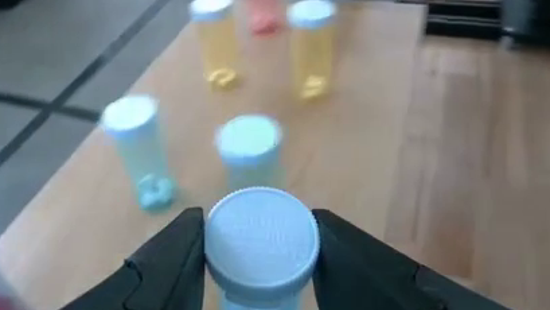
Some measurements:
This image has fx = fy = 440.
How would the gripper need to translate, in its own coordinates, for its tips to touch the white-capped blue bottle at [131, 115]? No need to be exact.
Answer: left: 54 millimetres, up: 3 millimetres and forward: 101 millimetres
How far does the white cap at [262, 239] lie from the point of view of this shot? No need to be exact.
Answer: around 96 millimetres
